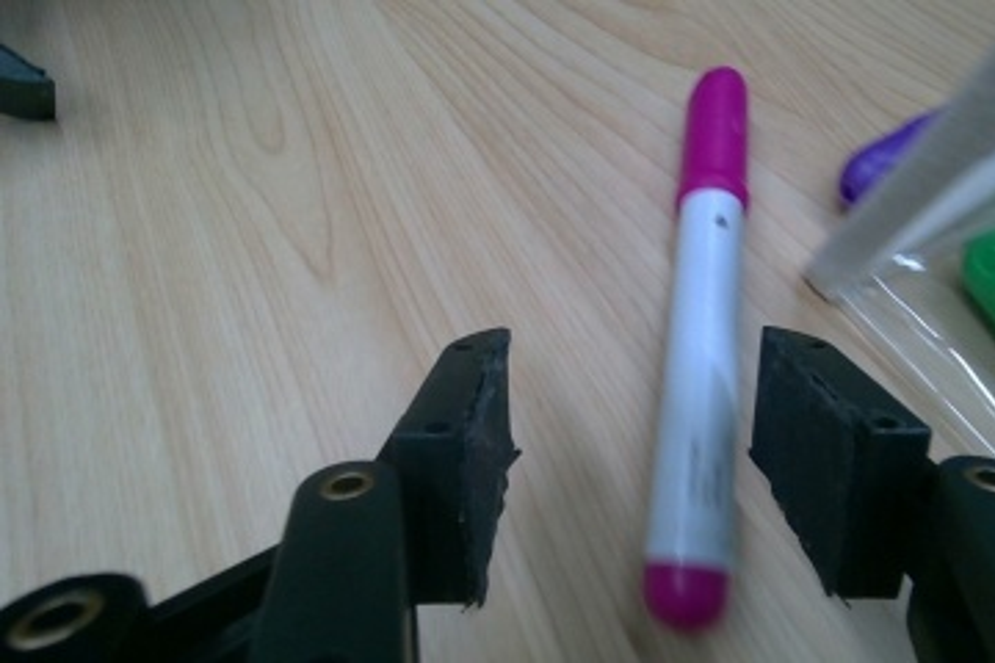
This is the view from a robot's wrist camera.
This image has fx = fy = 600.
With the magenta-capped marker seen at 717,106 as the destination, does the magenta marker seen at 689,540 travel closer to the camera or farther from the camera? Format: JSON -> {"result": "farther"}
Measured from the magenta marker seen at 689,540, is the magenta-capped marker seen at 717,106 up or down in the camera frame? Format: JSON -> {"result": "up"}
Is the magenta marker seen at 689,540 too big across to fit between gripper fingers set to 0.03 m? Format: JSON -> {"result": false}
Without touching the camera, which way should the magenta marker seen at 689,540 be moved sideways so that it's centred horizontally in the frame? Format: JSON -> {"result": "left"}
